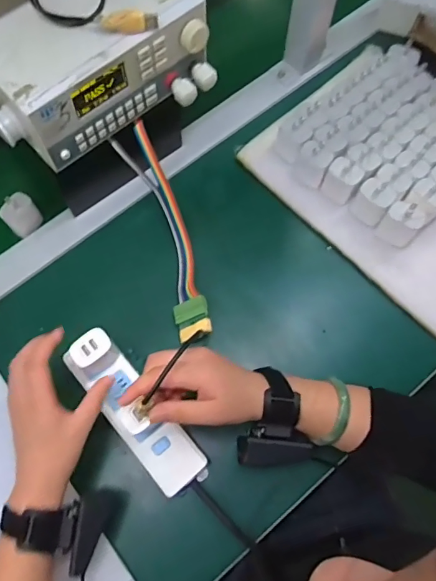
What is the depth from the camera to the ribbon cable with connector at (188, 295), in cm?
55.0
